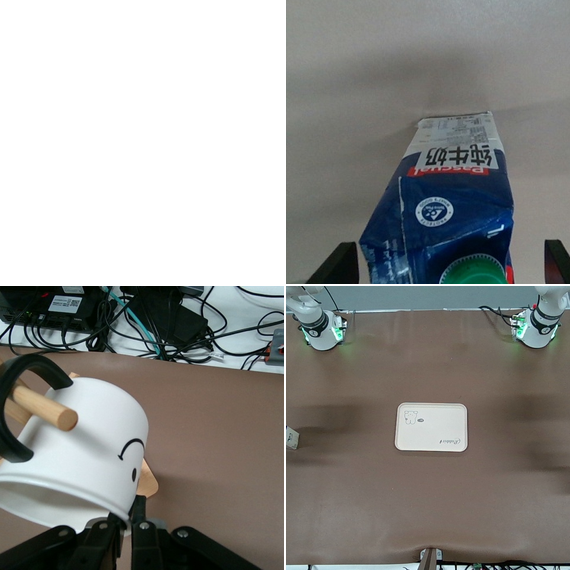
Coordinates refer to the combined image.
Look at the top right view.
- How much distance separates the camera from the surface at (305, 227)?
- Estimated at 374 millimetres.
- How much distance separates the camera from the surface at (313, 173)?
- Estimated at 349 millimetres.
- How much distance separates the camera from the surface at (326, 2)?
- Estimated at 288 millimetres.
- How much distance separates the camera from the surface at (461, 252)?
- Estimated at 141 millimetres.
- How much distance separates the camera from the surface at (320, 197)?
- Estimated at 359 millimetres.
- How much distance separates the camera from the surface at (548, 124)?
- Estimated at 310 millimetres.
